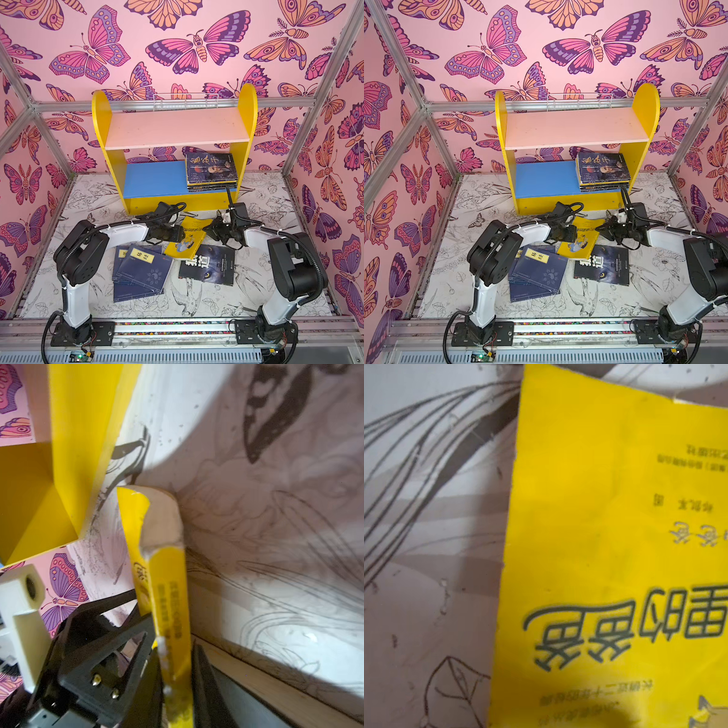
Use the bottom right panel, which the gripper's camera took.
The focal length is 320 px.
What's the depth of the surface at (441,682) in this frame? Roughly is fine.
Approximately 9 centimetres.
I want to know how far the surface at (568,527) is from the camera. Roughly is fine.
Its depth is about 9 centimetres.
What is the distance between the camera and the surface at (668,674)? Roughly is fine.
The camera is 9 centimetres from the surface at (668,674).
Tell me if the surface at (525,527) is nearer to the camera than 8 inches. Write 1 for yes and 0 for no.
1
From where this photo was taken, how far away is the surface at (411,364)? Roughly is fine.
Depth: 10 centimetres.
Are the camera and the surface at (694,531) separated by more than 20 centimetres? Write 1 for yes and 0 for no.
0
